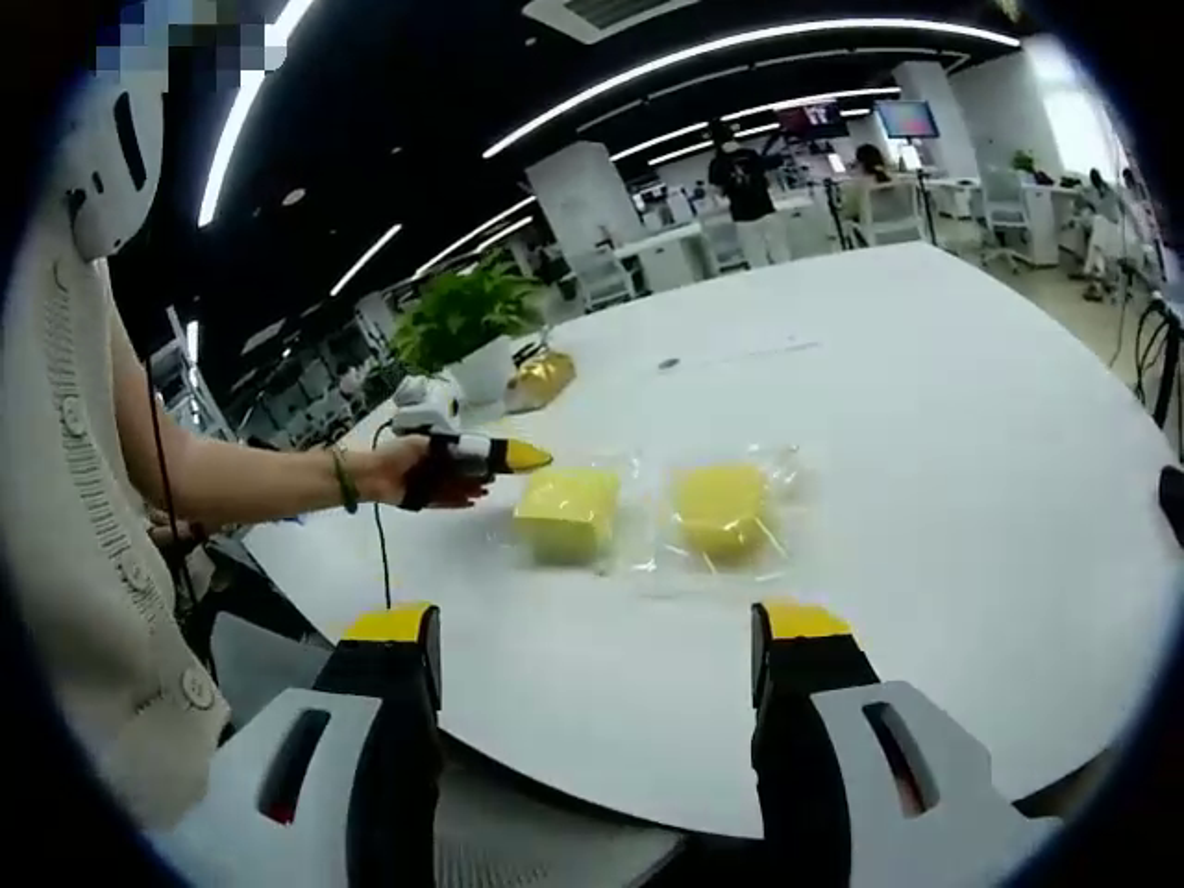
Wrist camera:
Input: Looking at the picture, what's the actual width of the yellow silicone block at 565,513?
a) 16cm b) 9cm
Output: b
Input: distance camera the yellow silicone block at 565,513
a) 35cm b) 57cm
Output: a
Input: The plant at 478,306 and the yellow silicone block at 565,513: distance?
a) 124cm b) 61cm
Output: b
